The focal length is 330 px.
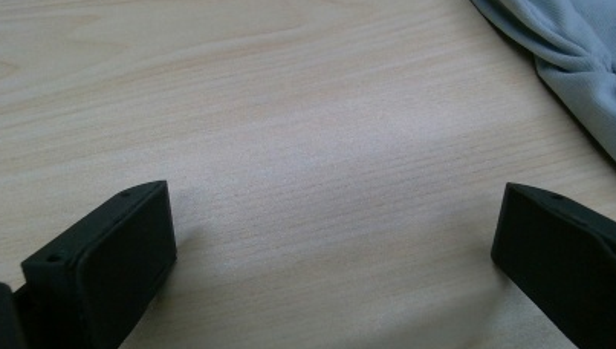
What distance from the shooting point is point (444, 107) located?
12.2 cm

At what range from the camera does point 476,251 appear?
0.325 ft

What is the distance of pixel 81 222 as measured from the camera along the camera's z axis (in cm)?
6.4

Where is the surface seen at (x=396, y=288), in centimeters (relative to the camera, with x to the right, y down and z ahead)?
(2.5, 3.2, 9.4)

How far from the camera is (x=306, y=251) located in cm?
9.8

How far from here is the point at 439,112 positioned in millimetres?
121

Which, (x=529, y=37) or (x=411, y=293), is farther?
(x=529, y=37)

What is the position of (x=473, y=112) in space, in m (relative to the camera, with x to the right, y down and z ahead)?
(0.060, -0.022, 0.121)

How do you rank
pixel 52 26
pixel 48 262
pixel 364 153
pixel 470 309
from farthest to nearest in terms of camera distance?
pixel 52 26 → pixel 364 153 → pixel 470 309 → pixel 48 262

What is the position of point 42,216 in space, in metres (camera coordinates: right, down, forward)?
(-0.084, 0.013, 0.102)

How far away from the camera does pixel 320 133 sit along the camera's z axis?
4.58 inches

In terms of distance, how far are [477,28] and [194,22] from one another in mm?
119

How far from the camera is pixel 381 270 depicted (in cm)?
9.6

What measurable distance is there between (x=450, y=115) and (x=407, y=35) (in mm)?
41

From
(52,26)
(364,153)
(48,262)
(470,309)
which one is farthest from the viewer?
(52,26)

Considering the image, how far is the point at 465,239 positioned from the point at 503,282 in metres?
0.015

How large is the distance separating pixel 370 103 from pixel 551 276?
0.076 metres

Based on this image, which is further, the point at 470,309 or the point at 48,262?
the point at 470,309

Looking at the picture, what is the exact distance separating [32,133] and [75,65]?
0.107 feet

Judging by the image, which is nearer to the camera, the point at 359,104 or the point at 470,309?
the point at 470,309

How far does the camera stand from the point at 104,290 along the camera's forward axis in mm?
60

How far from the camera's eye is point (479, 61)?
13.2 centimetres
